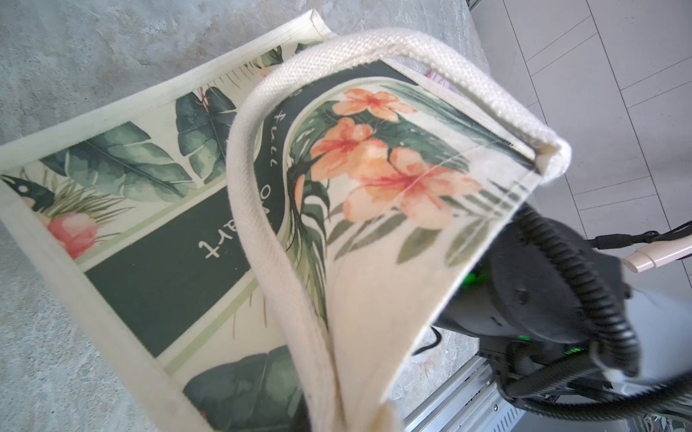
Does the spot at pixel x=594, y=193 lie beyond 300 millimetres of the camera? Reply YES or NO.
YES
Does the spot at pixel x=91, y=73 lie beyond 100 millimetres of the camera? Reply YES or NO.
YES
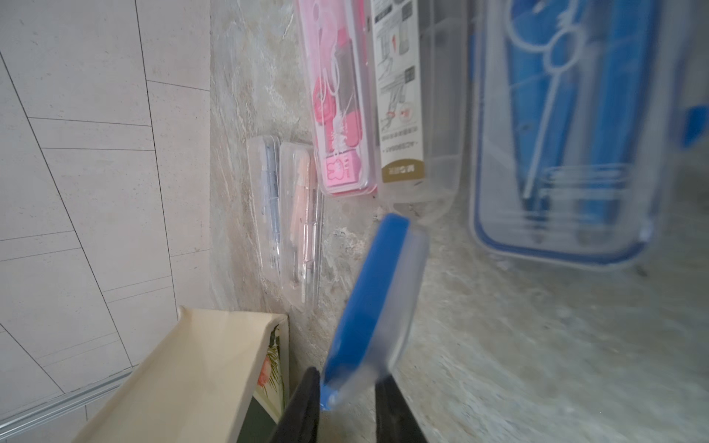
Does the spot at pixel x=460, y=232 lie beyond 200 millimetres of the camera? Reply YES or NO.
NO
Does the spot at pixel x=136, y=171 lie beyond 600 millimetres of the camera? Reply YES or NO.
NO
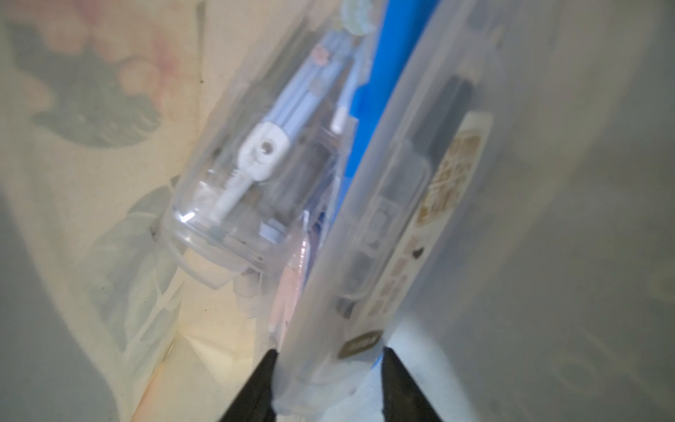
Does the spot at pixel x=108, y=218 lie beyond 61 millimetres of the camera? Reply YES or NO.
YES
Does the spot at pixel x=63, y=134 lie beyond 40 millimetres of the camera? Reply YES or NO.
YES
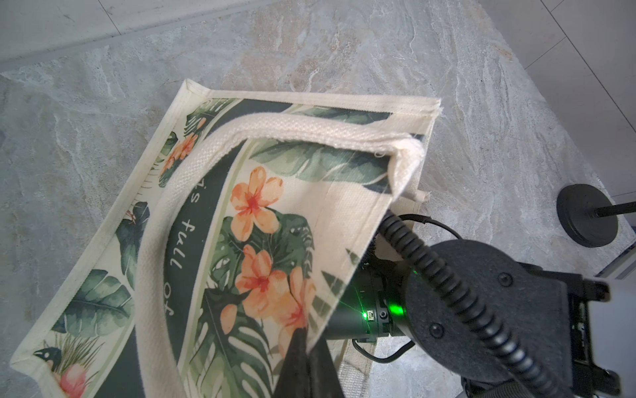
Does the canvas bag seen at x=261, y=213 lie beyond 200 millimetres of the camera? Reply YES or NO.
NO
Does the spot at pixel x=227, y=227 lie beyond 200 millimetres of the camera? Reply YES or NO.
NO
